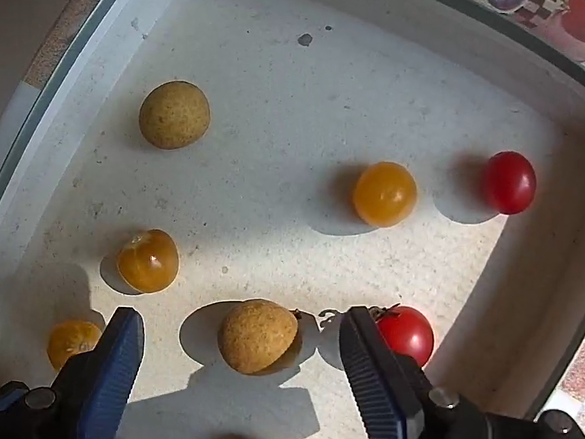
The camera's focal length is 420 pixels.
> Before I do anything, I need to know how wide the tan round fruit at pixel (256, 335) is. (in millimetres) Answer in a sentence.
The width across the tan round fruit at pixel (256, 335) works out to 22 mm.
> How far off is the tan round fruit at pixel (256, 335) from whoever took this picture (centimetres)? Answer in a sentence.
From the viewpoint of this photo, the tan round fruit at pixel (256, 335) is 12.2 cm away.
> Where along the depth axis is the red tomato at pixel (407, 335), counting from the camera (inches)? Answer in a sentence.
Looking through the camera, the red tomato at pixel (407, 335) is about 4.4 in away.
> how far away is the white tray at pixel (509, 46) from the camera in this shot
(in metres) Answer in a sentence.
The range from the camera to the white tray at pixel (509, 46) is 0.107 m.
